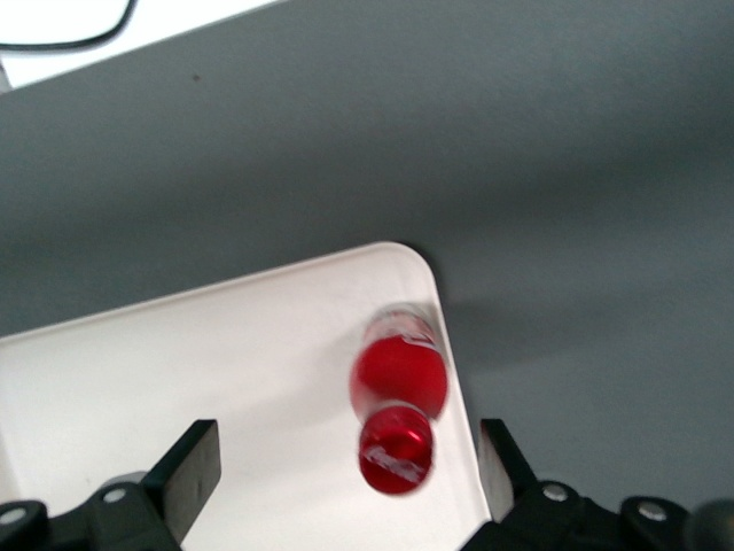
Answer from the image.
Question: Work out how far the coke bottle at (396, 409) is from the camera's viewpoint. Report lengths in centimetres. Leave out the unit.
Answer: 16.7

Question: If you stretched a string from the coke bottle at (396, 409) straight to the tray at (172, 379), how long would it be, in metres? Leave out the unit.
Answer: 0.236

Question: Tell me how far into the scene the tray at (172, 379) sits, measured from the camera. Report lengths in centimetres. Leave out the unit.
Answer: 33.7

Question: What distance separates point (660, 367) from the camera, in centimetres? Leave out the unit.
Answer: 32.6

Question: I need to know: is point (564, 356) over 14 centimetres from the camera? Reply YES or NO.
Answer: YES.

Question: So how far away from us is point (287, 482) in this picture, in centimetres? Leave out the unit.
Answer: 34.1

